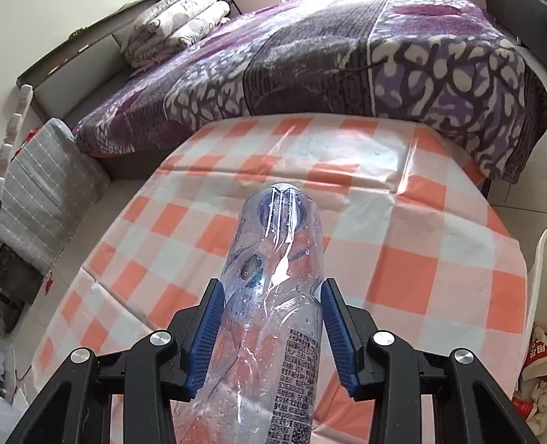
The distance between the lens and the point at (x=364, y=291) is 232 mm.
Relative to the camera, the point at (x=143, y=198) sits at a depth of 485 mm.
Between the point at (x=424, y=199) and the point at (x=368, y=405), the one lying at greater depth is the point at (x=424, y=199).
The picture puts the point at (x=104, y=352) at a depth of 293 mm.
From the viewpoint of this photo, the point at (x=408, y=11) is 454 mm away.
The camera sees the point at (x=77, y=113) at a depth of 1361 mm.
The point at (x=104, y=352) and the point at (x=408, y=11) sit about 884 mm from each other.
